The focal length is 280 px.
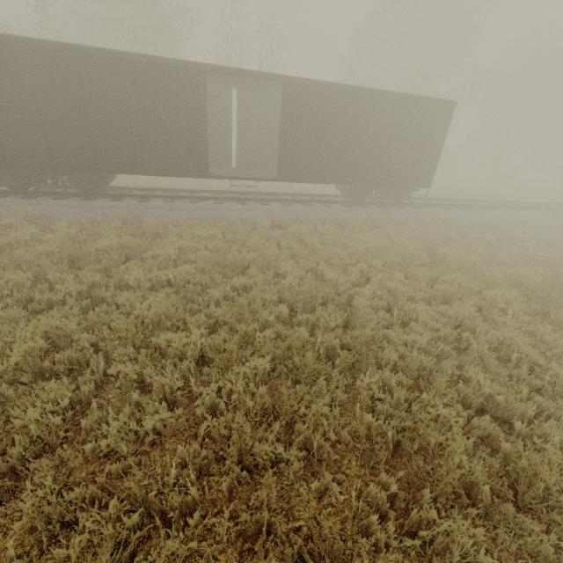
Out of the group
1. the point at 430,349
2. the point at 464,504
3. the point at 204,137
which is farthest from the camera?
the point at 204,137

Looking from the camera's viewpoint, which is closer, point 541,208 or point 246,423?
point 246,423

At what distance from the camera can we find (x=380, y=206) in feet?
47.7

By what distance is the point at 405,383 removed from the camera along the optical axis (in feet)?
14.7

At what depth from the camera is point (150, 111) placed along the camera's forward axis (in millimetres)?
9773

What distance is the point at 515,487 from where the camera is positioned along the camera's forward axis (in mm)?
3412

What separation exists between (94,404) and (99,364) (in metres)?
1.00

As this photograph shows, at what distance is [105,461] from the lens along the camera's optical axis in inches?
130

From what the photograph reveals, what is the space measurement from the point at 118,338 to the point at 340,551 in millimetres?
4298

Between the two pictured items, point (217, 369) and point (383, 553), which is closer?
point (383, 553)

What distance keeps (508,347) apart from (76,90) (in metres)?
13.9

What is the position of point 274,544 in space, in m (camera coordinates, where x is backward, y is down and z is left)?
(-2.75, 2.58, 0.07)

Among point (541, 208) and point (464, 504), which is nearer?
point (464, 504)

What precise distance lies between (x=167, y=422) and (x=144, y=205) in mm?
10080

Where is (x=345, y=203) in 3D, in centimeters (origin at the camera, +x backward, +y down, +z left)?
(-1427, -395, -323)

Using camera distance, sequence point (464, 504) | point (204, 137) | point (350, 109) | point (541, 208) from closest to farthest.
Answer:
point (464, 504)
point (204, 137)
point (350, 109)
point (541, 208)

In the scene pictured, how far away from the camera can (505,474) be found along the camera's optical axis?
3543mm

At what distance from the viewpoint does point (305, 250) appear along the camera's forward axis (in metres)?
9.11

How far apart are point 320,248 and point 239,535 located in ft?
24.7

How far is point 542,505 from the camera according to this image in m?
2.98

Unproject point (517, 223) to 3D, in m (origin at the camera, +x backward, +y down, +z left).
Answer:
(-15.17, -3.11, -12.73)

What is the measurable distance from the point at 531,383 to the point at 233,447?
5098 mm

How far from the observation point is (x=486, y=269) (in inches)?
348
